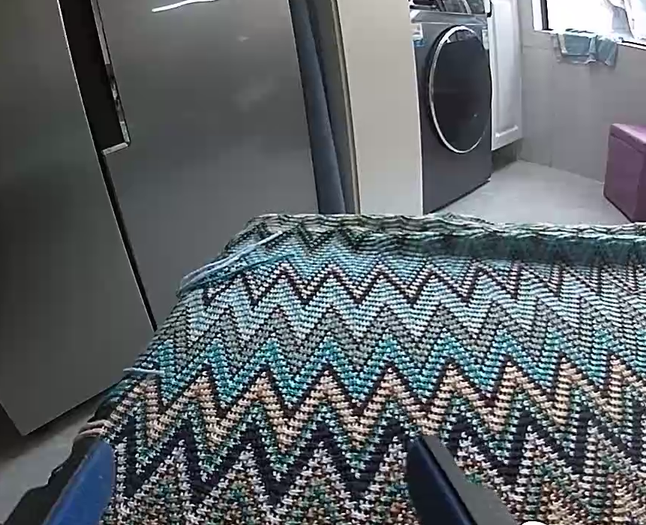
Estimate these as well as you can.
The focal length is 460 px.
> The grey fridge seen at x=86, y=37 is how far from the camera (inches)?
I'd estimate 27.1 inches.
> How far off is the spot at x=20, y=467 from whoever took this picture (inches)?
The depth is 30.0 inches.
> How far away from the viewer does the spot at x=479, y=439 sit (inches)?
Roughly 9.5 inches.
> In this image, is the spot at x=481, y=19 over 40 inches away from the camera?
yes
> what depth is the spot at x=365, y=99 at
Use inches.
It's 45.3 inches away.
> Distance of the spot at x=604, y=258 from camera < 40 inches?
yes
